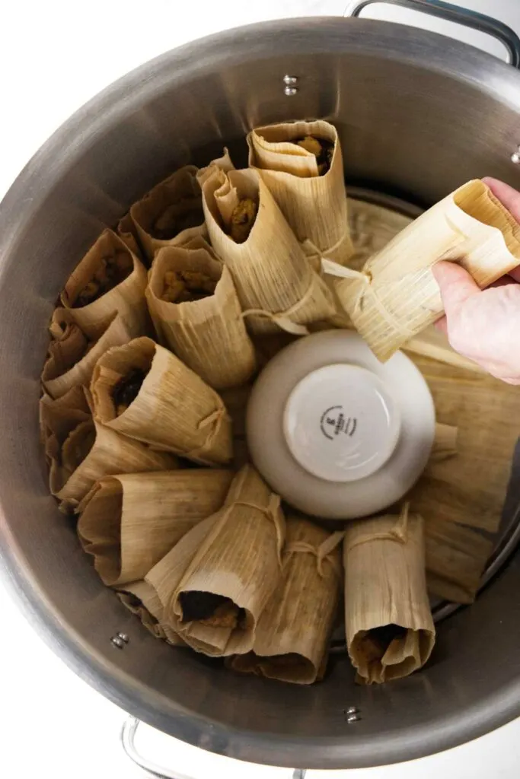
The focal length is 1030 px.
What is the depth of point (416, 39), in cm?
59.7
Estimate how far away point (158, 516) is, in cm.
66.9
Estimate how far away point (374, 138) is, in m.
0.689
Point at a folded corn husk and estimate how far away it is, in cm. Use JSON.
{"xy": [225, 569], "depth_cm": 64.2}
